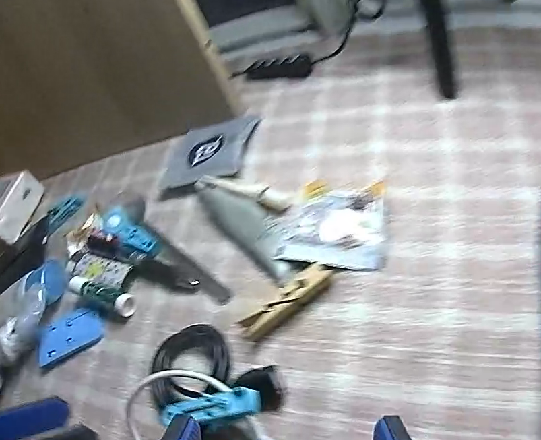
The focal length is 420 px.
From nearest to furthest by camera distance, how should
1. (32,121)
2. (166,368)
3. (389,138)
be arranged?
1. (166,368)
2. (389,138)
3. (32,121)

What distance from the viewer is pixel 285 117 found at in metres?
0.323

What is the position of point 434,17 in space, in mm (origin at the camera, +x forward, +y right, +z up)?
(238, 104, 141)

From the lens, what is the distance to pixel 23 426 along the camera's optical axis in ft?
0.548

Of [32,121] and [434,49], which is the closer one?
[434,49]

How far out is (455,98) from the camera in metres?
0.264

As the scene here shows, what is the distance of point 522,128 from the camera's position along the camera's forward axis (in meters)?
0.229

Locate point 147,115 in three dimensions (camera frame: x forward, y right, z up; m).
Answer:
(0.363, -0.111, 0.100)

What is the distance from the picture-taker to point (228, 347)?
22.8 centimetres

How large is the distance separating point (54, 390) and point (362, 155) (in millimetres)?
284

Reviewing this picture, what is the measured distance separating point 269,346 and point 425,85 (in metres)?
0.215

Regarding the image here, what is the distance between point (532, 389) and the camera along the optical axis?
0.486 feet

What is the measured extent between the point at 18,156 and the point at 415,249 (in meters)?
0.468

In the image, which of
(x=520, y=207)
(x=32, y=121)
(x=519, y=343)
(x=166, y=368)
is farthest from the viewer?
(x=32, y=121)

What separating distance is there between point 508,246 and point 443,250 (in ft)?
0.119

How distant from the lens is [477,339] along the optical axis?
0.567 ft

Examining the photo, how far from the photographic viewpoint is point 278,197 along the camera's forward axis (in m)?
0.265

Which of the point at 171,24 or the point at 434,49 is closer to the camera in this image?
the point at 434,49

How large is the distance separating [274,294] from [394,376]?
0.254 feet

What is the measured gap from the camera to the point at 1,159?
46.0cm

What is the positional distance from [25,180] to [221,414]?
0.389 metres

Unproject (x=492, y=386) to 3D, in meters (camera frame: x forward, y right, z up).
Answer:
(0.157, 0.102, -0.071)
